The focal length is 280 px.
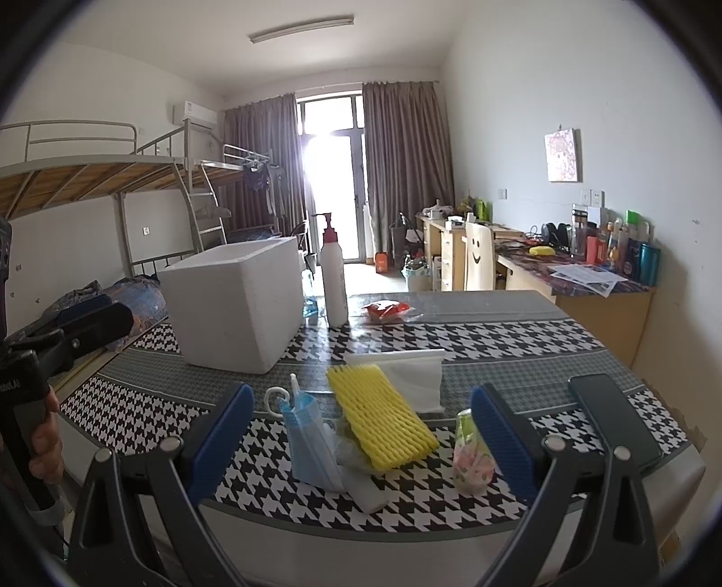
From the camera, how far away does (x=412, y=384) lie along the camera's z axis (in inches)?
11.18

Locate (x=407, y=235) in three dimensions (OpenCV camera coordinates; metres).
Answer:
(0.517, -0.821, 3.070)

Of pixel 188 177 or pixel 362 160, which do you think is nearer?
pixel 188 177

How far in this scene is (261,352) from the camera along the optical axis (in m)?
0.337

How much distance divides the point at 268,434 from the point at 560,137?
5.572 ft

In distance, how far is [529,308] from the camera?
48.8 centimetres

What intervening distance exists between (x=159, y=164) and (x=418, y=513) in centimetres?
208.5

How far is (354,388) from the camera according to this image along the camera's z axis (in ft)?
0.786

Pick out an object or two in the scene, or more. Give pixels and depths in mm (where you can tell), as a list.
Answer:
- pump bottle (333,280): 444 mm
- blue face mask (309,440): 170 mm
- yellow foam net (379,415)
- red packet (386,311): 469 mm
- small floral pouch (471,456): 180 mm
- dark phone (613,420)

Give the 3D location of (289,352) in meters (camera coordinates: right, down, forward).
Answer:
(-0.109, 0.067, 0.401)

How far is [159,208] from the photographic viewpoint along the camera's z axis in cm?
223.1

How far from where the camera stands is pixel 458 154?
110.71 inches

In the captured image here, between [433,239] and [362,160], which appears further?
[362,160]

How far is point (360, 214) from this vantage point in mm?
3669

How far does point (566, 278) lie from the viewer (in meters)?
0.645

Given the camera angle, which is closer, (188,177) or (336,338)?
(336,338)

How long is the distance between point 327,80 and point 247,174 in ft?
6.084

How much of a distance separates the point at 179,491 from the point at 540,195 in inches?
73.93
